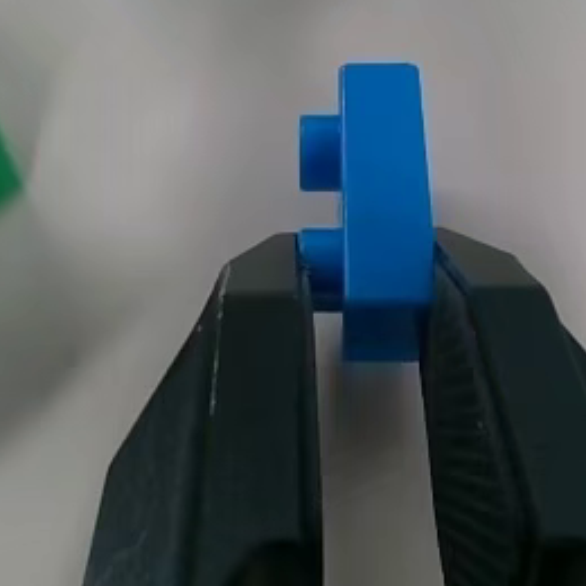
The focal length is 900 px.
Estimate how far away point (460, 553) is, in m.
0.07
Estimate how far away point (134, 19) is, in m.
0.13
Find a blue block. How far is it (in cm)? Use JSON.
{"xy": [370, 264], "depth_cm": 8.7}
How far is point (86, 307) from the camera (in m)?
0.11
